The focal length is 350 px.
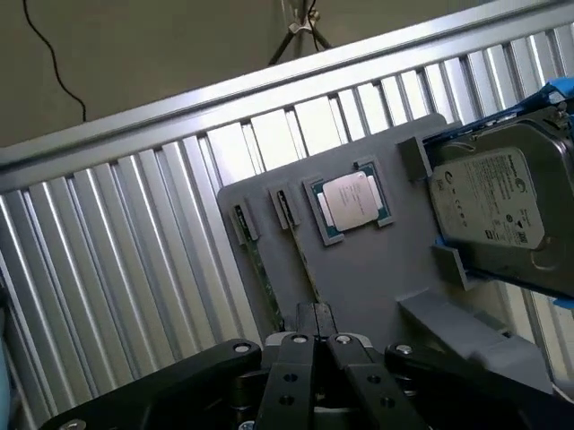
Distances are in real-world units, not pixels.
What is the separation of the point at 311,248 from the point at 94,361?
0.218 meters

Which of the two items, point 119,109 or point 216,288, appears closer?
point 216,288

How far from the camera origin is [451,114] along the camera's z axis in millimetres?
312

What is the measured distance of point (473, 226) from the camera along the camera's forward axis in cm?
25.0

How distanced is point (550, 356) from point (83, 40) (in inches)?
55.06

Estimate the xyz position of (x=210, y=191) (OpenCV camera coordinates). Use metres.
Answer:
(-0.066, -0.024, 0.308)

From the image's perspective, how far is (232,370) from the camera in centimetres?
9.8

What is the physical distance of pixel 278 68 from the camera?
0.306 metres

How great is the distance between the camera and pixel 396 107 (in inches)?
12.20

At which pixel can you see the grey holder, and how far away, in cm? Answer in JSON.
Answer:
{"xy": [376, 277], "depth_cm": 30.8}

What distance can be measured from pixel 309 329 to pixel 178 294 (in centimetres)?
21.1

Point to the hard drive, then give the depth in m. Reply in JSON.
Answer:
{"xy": [494, 202], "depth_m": 0.218}

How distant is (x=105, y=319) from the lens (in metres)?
0.310

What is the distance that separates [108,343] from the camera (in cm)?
31.0

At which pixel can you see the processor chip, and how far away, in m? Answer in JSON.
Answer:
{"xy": [351, 202], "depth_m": 0.291}

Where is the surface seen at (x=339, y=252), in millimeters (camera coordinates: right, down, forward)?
(46, 29, 306)

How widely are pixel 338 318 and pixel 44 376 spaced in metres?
0.266

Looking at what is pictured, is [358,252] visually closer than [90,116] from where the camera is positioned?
Yes

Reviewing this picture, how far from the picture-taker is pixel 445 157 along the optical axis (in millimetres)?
257

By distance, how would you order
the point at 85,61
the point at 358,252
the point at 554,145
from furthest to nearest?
the point at 85,61 → the point at 358,252 → the point at 554,145
